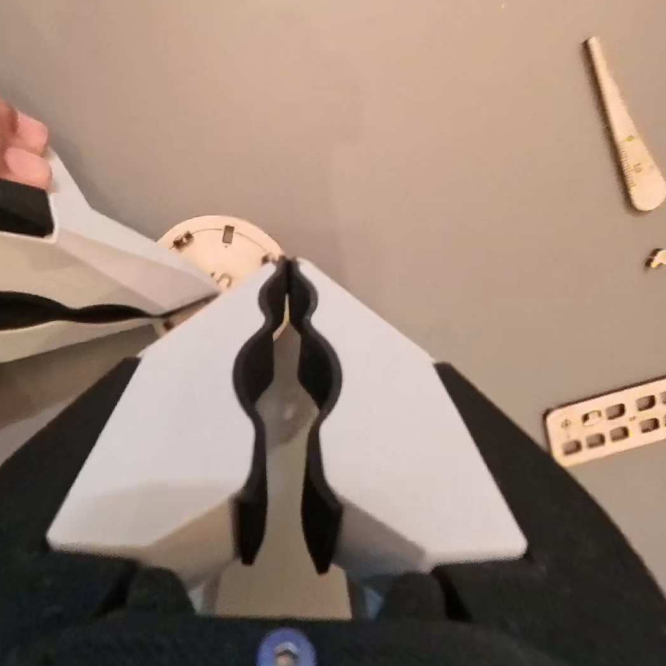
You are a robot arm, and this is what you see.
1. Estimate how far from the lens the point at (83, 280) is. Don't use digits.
Twelve centimetres
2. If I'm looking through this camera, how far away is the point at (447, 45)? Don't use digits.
Sixteen centimetres
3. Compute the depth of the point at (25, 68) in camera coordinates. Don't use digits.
Fifteen centimetres
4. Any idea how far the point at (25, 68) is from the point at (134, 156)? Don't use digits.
Four centimetres
